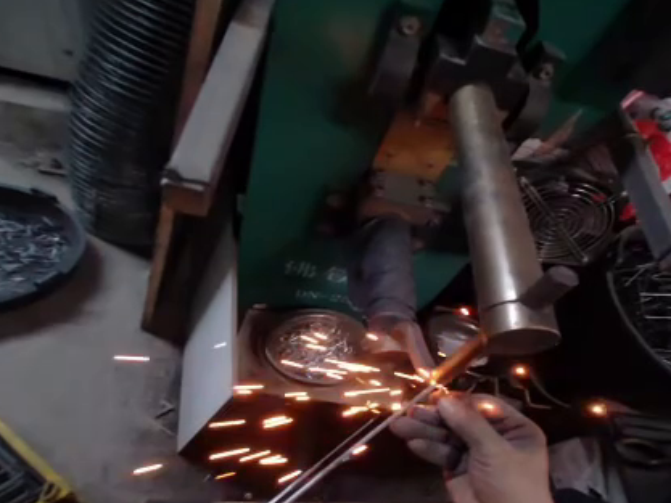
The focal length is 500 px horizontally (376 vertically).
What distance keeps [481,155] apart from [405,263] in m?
0.21

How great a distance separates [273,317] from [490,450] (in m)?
0.66

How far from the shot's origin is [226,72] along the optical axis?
413 millimetres

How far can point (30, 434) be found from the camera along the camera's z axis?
95.9 cm

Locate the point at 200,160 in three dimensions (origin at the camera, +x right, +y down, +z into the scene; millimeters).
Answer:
(-77, -72, 350)

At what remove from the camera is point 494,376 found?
0.86 metres

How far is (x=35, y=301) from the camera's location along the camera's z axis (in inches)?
44.66

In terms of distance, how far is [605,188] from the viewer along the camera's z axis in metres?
0.56

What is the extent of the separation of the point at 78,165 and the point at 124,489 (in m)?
0.77

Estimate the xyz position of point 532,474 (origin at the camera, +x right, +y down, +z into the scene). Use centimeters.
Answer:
(12.4, 18.5, 27.8)

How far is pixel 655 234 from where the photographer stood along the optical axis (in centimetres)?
39.4

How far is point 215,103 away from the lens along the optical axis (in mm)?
390

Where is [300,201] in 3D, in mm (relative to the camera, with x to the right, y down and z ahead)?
(-34, -80, 672)

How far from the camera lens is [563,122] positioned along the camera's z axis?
0.53 m

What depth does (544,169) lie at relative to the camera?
560 millimetres
